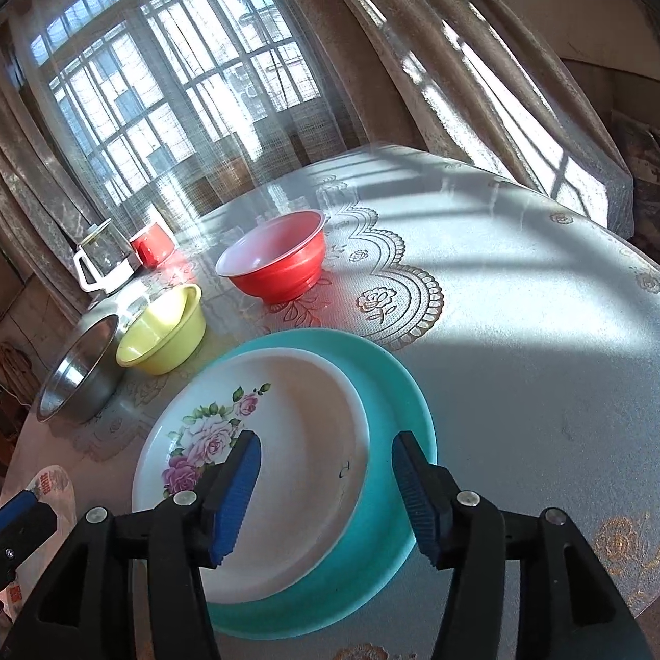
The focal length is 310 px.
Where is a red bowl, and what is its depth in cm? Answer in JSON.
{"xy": [274, 262], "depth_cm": 24.3}
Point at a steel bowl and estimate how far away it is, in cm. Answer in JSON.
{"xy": [78, 401], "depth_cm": 26.2}
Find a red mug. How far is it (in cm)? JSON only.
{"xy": [152, 244], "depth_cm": 58.1}
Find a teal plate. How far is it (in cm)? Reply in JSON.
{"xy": [376, 543], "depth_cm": 11.8}
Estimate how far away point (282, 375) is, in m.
0.194
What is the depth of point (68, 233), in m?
0.816
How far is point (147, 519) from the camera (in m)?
0.068
